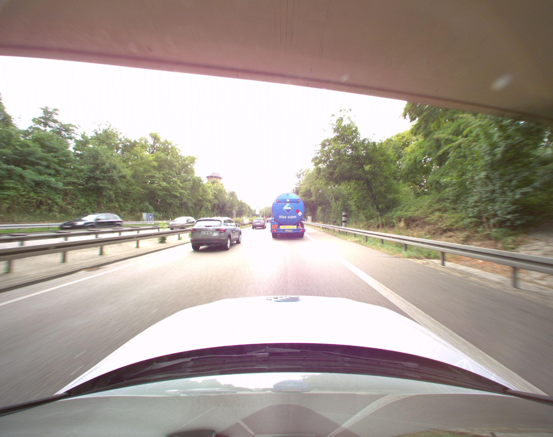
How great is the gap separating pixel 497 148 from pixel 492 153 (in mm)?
485

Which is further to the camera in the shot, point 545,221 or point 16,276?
point 545,221

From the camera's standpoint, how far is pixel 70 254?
25.5 ft

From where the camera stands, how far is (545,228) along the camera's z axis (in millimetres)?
7729

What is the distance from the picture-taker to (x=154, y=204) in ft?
135

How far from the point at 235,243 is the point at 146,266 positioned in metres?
5.19

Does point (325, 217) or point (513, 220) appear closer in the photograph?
point (513, 220)

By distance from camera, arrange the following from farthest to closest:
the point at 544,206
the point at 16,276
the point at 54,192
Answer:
the point at 54,192
the point at 544,206
the point at 16,276

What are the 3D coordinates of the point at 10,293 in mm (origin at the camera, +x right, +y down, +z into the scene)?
(-5719, 1600, 4387)

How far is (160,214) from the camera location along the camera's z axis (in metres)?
41.3

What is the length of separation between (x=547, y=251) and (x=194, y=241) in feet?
40.5

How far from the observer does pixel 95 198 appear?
85.7ft

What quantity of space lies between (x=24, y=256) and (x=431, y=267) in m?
11.2

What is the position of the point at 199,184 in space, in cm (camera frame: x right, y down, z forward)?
(-1982, -797, 5088)

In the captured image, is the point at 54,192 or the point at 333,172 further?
the point at 54,192

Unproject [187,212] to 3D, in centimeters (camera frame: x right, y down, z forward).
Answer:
(-2394, -111, 5299)

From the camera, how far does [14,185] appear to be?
60.7ft

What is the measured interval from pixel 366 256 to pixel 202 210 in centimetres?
6367

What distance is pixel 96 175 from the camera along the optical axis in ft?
84.0

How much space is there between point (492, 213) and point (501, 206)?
19.6 inches

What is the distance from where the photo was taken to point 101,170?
2599 centimetres

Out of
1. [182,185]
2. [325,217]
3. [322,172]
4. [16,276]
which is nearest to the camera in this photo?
[16,276]

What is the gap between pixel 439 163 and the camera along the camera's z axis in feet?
43.2
